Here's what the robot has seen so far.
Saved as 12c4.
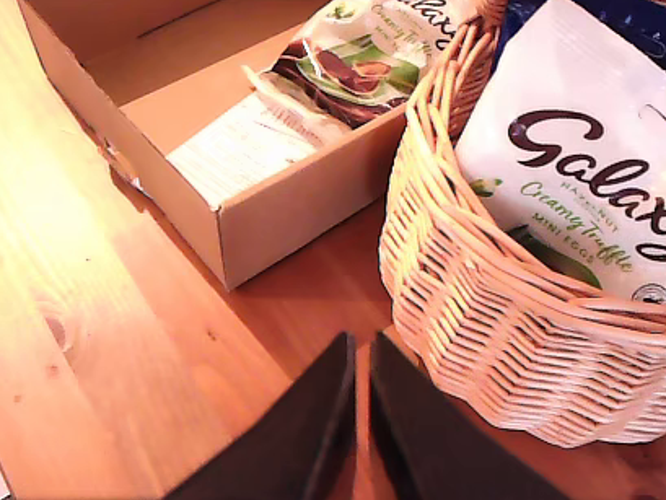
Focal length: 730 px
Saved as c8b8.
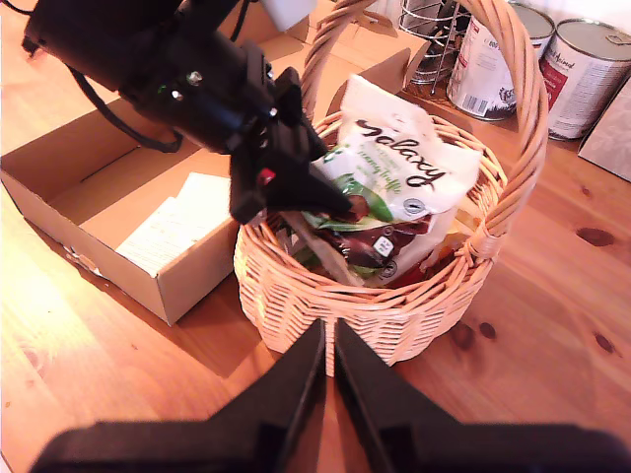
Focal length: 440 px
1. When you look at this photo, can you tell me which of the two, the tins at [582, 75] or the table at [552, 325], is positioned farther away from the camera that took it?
tins
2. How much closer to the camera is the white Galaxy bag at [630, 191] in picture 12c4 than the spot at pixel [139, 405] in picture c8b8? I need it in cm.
8.0
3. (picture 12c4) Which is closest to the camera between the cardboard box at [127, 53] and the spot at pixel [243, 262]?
spot at pixel [243, 262]
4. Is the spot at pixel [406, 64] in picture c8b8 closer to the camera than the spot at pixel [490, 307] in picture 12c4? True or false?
False.
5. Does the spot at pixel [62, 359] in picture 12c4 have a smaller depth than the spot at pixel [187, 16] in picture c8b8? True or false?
False.
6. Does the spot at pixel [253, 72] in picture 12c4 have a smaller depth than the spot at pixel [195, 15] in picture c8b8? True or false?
False.
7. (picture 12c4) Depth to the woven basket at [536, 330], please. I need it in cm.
26.3
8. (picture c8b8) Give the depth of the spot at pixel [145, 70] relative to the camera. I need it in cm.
22.2
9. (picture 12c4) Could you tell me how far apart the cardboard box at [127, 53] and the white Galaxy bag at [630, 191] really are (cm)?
33.5
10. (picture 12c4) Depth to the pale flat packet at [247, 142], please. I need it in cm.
42.3
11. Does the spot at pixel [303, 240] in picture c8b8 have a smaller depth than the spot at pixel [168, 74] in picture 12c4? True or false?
True.
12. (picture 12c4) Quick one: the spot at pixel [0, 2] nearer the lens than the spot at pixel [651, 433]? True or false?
False.
